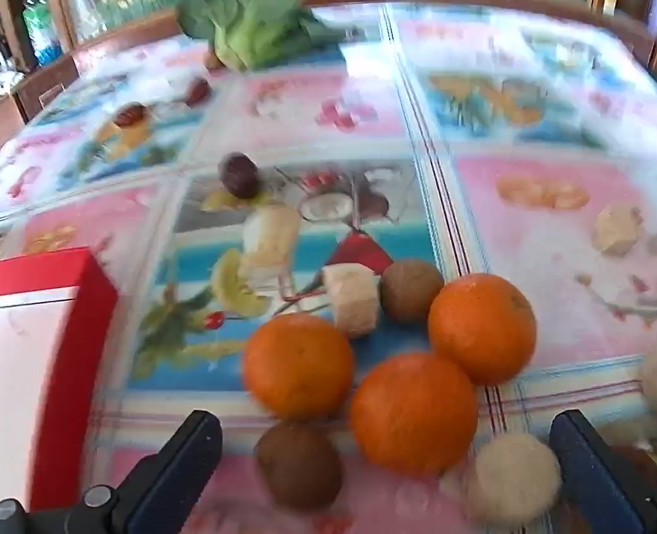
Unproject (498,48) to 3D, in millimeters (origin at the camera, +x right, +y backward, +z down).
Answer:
(173, -346, -244)

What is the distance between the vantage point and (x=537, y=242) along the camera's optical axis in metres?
0.156

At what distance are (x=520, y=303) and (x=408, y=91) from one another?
21.6cm

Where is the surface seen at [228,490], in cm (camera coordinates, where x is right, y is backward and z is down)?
(-3.3, -10.2, 6.6)

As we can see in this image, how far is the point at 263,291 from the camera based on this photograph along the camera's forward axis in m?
0.152

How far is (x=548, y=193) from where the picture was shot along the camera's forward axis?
0.585 ft

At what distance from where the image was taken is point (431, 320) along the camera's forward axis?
0.110 meters

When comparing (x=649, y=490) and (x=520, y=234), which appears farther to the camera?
(x=520, y=234)

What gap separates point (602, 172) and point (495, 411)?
0.583ft

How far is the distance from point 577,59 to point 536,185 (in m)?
0.313

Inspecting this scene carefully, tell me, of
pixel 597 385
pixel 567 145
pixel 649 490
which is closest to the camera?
pixel 649 490

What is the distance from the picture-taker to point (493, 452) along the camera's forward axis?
88 mm

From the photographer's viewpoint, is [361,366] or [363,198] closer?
[361,366]

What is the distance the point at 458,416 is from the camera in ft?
0.282

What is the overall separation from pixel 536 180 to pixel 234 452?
0.635ft

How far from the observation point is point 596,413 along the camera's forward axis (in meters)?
0.102

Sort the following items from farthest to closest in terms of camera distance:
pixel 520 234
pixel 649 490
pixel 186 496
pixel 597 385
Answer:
pixel 520 234 → pixel 597 385 → pixel 186 496 → pixel 649 490

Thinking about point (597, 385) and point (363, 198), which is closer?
point (597, 385)

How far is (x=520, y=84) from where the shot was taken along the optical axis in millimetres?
282

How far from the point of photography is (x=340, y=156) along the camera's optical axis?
0.687ft

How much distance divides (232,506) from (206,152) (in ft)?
0.658

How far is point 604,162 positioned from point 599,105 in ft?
0.386

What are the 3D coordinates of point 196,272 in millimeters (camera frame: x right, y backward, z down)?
(-58, -163, 1)
